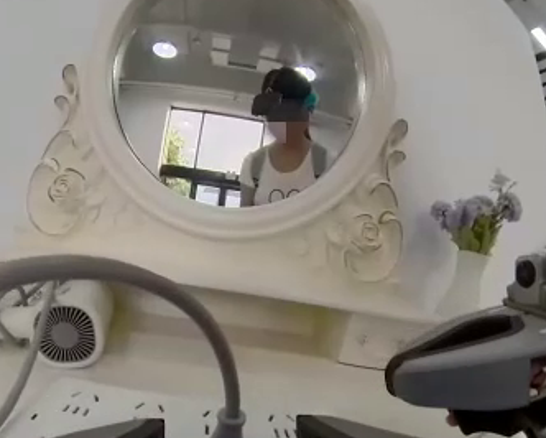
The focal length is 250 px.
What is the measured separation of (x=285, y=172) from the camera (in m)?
0.447

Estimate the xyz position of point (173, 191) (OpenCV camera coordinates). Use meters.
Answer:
(-0.153, -0.047, 0.376)

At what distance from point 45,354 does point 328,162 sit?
482 mm

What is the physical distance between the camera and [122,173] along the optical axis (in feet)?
1.156

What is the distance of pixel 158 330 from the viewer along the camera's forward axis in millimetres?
289

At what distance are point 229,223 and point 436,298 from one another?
1.416ft

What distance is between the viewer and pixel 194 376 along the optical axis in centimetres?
19.8

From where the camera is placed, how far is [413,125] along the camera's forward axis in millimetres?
485

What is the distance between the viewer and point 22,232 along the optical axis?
306mm

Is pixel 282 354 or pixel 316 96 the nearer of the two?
pixel 282 354

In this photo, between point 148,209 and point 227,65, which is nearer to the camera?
point 148,209

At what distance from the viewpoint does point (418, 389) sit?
100 millimetres

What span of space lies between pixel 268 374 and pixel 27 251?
1.462ft

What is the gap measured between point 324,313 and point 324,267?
8.0cm

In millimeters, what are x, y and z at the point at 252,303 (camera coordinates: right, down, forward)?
(-31, 136, 383)

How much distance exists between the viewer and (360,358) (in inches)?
11.68

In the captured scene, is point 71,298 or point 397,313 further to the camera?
point 397,313

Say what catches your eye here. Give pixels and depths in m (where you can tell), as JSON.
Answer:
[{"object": "small white hair dryer", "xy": [71, 326], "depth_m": 0.154}, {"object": "grey cord", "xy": [38, 267]}, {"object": "carved oval mirror", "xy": [239, 101]}]
